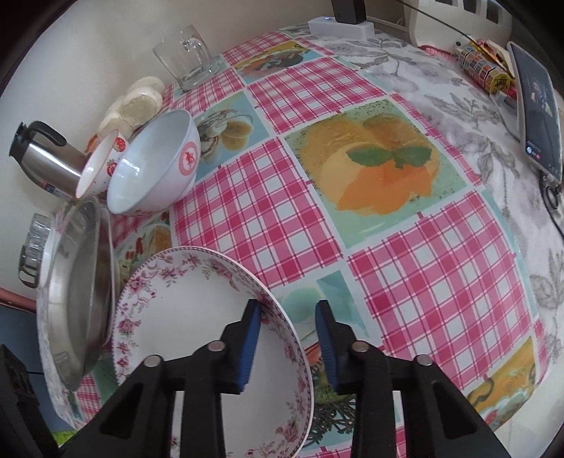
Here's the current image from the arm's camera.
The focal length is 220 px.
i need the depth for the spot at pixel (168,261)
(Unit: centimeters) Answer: Around 14.6 centimeters.
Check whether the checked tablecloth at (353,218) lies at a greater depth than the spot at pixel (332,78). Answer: no
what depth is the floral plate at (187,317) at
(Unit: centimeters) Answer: Roughly 14.9 centimeters.
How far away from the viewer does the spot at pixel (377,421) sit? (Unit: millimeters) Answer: I'd say 41 millimeters.
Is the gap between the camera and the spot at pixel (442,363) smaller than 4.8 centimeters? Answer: no
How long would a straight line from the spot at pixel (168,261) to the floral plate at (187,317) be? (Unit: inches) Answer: Estimated: 1.8 inches.
